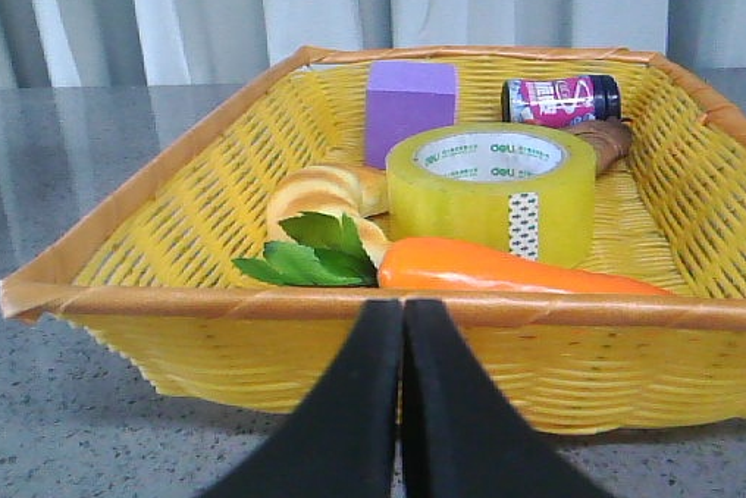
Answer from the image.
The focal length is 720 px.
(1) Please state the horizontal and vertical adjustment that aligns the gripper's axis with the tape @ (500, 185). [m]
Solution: Right by 0.04m, down by 0.05m
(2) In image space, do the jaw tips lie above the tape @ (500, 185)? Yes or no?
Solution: No
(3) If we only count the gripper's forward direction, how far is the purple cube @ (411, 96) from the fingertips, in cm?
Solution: 36cm
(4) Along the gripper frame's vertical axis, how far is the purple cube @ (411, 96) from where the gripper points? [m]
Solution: Down by 0.04m
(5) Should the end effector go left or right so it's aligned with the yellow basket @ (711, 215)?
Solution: Right
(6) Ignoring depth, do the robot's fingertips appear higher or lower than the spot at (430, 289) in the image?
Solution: Lower
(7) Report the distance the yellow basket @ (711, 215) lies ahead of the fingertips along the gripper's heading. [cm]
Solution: 23cm
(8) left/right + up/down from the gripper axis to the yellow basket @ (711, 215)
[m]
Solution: Right by 0.15m, down by 0.07m
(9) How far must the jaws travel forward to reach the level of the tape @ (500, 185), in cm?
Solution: 22cm
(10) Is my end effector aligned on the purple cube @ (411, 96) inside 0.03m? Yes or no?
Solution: No
